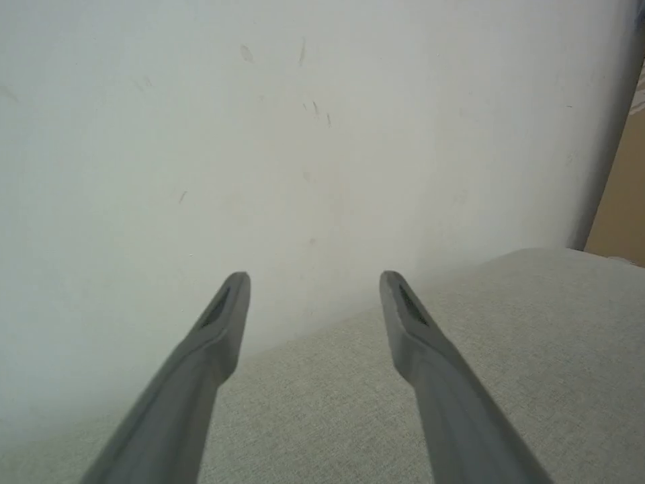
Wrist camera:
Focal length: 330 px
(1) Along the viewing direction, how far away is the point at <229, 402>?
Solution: 23.9 centimetres, roughly.
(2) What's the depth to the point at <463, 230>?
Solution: It's 64.0 centimetres away.
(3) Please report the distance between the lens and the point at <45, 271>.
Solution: 28.8 centimetres, roughly.
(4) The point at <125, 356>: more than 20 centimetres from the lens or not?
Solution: yep
